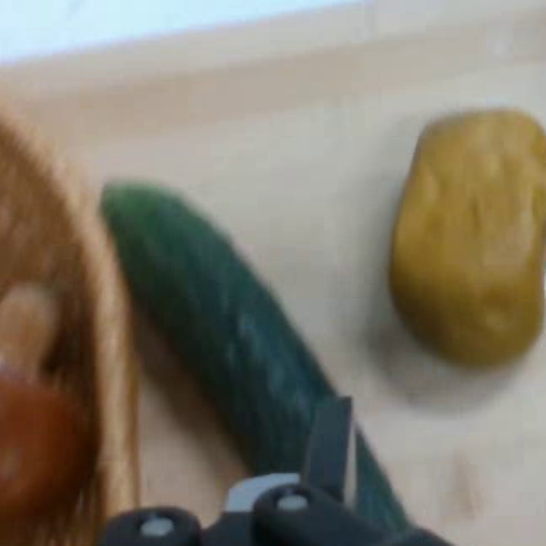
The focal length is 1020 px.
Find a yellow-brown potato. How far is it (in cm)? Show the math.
Position in the image: (479, 197)
Endpoints: (459, 362), (484, 111)
Apparent size = √((484 − 459)² + (362 − 111)²) = 252 px
True size ≈ 9.0 cm
Distance from the camera = focal length × true size / apparent size = 1020 × 9.0 / 252 = 36.4 cm
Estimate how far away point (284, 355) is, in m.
0.334
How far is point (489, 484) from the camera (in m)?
0.355
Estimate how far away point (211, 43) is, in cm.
42.7
